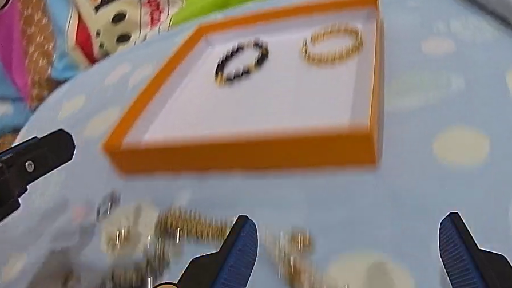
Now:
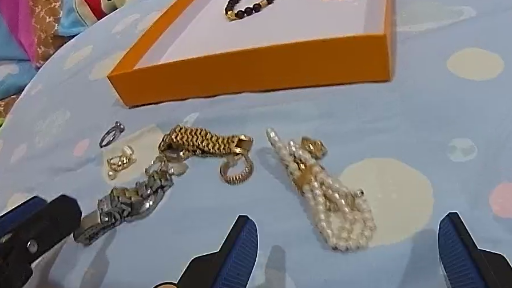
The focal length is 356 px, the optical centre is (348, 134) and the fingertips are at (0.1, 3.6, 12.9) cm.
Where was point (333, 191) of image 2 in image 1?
out of view
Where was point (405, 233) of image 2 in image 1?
out of view
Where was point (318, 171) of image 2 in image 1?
[307, 266]
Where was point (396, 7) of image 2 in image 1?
[384, 77]
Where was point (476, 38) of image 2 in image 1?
[463, 114]
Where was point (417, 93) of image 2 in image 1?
[404, 182]
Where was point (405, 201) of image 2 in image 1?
out of view
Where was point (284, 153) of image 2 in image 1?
[274, 251]
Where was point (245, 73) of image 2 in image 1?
[235, 152]
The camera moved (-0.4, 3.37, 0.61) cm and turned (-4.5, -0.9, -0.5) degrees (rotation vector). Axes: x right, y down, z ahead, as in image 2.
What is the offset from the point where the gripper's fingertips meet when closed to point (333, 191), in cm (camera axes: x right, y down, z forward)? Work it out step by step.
Match in image 1: out of view, so can't triangulate
Estimated depth ≈ 14.5 cm
Right of the camera = (x − centre x) × depth ÷ focal length = (333 − 348) × 14.5 ÷ 356 = -0.6 cm
Down from the camera = (y − centre y) × depth ÷ focal length = (191 − 134) × 14.5 ÷ 356 = 2.3 cm
Offset = (right, down, depth) − fingertips = (-0.6, 2.3, 14.5) − (0.1, 3.6, 12.9) = (-0.7, -1.3, 1.6) cm
If I closed now, would that point be between the fingertips? no
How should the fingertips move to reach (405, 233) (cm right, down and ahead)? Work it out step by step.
Match in image 1: out of view, so can't triangulate
Estimated depth ≈ 13.5 cm
Right of the camera ≈ 2.2 cm
Down from the camera ≈ 3.9 cm
Offset = (right, down, depth) − fingertips = (2.2, 3.9, 13.5) − (0.1, 3.6, 12.9) = (2.1, 0.3, 0.6) cm
If I closed now, would that point be between the fingertips? maybe
